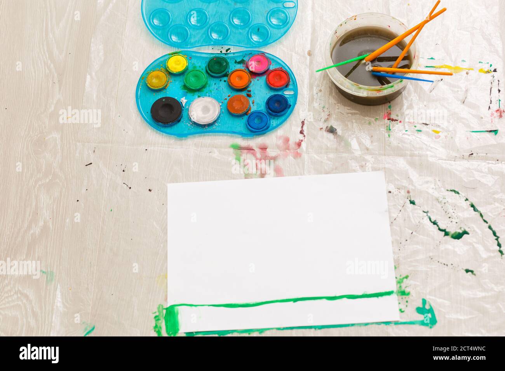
<question>depth of the blue plastic watercolor palette near (218, 94)</question>
<answer>0.955 metres</answer>
<question>Depth reading at the white sheet of paper near (280, 252)?</question>
<answer>0.911 metres</answer>
<question>Check whether the distance from the camera to the green-handled paintbrush exceeds 0.48 metres. (yes/no)</question>
<answer>yes</answer>
<question>What's the length of the vector from the blue plastic watercolor palette near (218, 94) to the plastic jar of dirty water near (363, 44)?</question>
<answer>0.211 metres</answer>
<question>How much distance separates the camera from the plastic jar of dirty water?</question>
<answer>0.920 metres</answer>
